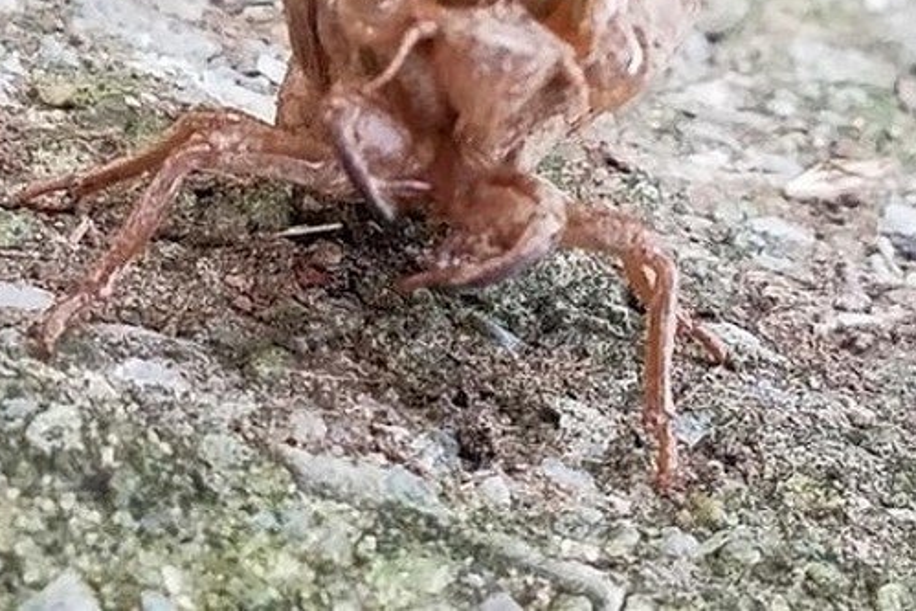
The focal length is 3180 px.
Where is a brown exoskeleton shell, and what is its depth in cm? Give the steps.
Pixel: (430, 90)
Endpoints: (17, 195), (639, 90)
Size in pixels = √((639 − 17)² + (195 − 90)²) = 631 px
Physical size ≈ 2.1 cm
Depth = focal length × physical size ÷ size in pixels = 3180 × 2.1 ÷ 631 = 10.6 cm
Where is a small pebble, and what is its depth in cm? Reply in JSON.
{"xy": [4, 296], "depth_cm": 10.6}
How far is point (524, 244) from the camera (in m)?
0.104
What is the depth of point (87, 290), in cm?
10.5
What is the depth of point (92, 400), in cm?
10.2
